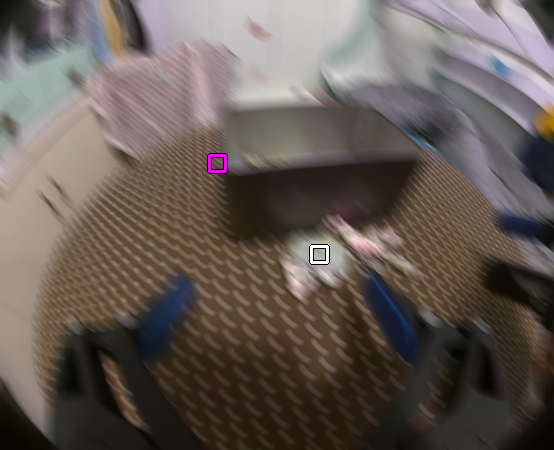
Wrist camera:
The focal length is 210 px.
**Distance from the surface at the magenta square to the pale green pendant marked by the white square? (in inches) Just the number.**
5.9

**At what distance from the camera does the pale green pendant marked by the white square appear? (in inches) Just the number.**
5.6

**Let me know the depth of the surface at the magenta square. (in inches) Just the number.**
8.8

